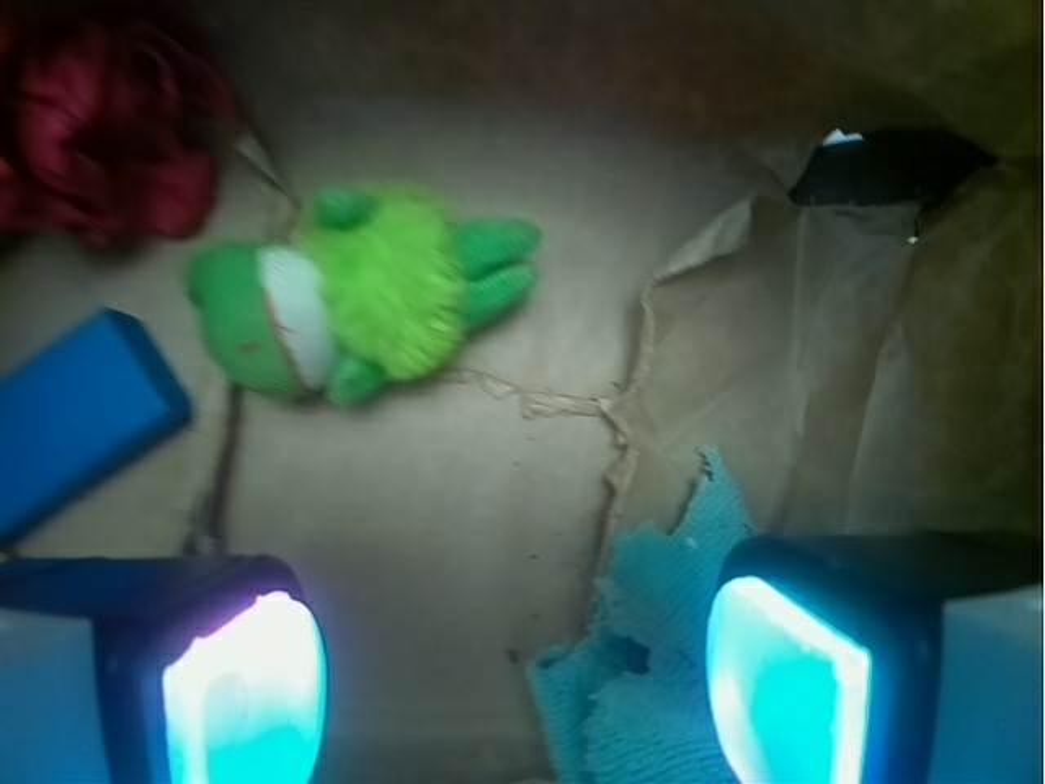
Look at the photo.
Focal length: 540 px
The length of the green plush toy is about 7.5 cm.
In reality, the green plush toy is 4.3 cm wide.
